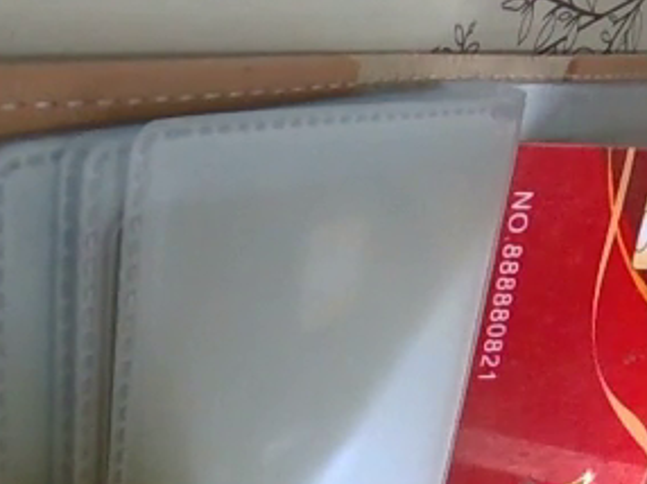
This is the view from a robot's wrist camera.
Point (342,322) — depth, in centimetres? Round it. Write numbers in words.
ten centimetres
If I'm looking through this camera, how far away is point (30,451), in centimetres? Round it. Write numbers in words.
seven centimetres
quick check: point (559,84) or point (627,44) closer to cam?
point (559,84)
